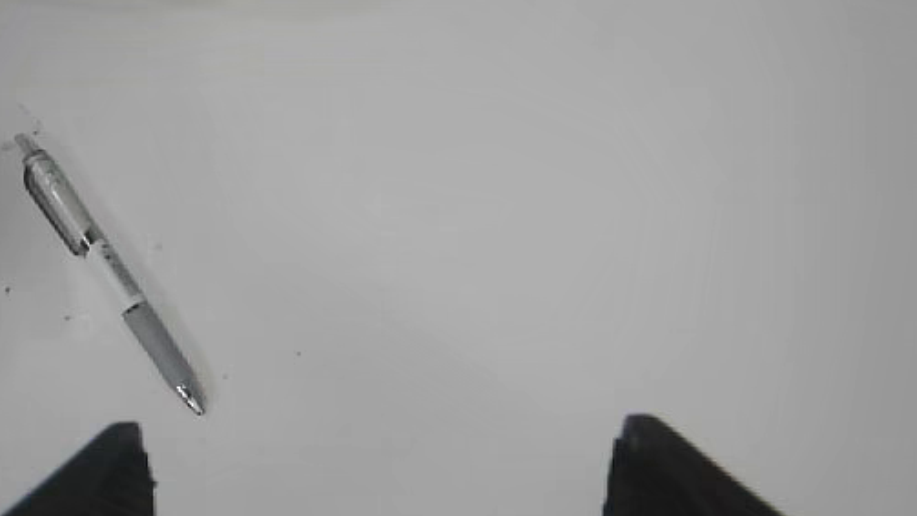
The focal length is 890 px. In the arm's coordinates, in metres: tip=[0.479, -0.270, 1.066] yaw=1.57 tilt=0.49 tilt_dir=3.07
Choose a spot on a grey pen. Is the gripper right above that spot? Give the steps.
Grey pen: pixel (46, 183)
Going straight down, the gripper lands at: (340, 355)
Error right in the picture ≈ -0.130 m
Error up in the picture ≈ 0.077 m
Picture right, in the arm's axes = (cos(yaw), sin(yaw)) = (cos(1.57), sin(1.57)) = (0.001, 1.000)
Picture up, in the arm's axes = (-sin(yaw), cos(yaw)) = (-1.000, 0.001)
Move = error right × picture right + error up × picture up = -0.130 × (0.001, 1.000) + 0.077 × (-1.000, 0.001) = (-0.077, -0.130) m
Goal = tip + move = (0.479, -0.270) + (-0.077, -0.130) = (0.402, -0.400) m
Distance to move = √((-0.077)² + (-0.130)²) = 0.151 m
Lined up (within 0.02 m)? 0.151 ≥ 0.02, so no
